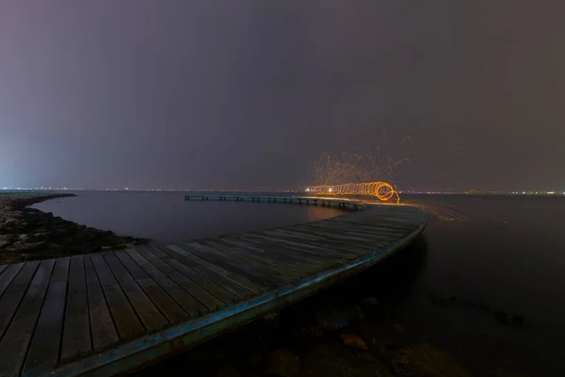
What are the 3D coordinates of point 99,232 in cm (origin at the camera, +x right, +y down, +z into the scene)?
(-1278, 306, 1602)

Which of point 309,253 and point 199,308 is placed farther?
point 309,253

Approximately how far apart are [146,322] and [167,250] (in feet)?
10.8

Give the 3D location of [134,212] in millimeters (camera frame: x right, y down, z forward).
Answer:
(-21371, 3460, 33062)

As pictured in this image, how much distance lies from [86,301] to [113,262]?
6.03 ft

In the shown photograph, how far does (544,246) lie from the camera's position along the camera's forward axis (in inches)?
504

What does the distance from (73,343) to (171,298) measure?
1084mm

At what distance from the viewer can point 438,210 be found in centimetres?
3303

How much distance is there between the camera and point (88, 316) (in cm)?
273

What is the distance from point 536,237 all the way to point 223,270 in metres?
21.2

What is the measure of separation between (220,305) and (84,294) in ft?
6.74

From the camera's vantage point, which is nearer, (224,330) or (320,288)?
(224,330)

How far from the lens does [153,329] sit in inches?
99.1

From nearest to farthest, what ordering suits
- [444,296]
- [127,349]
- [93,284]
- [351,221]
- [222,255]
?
[127,349] → [93,284] → [222,255] → [444,296] → [351,221]

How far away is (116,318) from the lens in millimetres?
2695

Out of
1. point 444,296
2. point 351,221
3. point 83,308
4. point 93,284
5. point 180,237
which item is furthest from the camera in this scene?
point 180,237

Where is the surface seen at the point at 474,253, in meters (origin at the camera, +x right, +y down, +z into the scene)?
(9.23, 3.11, 11.05)

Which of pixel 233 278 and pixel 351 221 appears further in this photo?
pixel 351 221

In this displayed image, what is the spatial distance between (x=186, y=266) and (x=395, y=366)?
13.0ft

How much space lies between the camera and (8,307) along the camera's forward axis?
2.89m

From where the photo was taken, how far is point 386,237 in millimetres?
7277

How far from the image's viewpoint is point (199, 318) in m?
2.81

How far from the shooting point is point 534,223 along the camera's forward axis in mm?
21703
